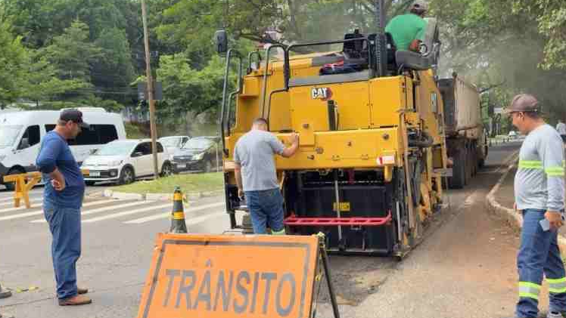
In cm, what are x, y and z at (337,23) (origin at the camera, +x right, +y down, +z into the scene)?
(207, -520, 2472)

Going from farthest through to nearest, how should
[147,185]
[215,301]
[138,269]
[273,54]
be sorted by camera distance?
[147,185]
[273,54]
[138,269]
[215,301]

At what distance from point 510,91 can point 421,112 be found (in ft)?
132

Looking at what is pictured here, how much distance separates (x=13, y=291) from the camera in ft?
21.4

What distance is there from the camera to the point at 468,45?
102ft

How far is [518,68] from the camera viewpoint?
120 ft

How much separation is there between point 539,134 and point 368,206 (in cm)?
281

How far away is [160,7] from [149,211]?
21.6m

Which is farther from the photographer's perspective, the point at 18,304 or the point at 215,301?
the point at 18,304

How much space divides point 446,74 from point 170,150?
48.1 ft

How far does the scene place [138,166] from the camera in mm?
22247

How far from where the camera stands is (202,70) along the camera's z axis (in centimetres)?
3965

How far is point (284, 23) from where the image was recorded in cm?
2436

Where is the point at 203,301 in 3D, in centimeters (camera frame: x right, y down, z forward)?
(-45, 80, 357)

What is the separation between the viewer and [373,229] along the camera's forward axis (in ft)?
24.6

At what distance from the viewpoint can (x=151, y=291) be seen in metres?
3.72

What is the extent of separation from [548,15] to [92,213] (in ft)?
41.8

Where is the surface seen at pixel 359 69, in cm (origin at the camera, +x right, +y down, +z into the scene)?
(93, -108, 782)

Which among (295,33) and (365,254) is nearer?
(365,254)

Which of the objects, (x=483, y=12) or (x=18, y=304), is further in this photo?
(x=483, y=12)

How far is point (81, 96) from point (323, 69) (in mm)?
43369

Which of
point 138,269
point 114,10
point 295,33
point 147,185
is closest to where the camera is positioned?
point 138,269

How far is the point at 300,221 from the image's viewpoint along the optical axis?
24.4ft
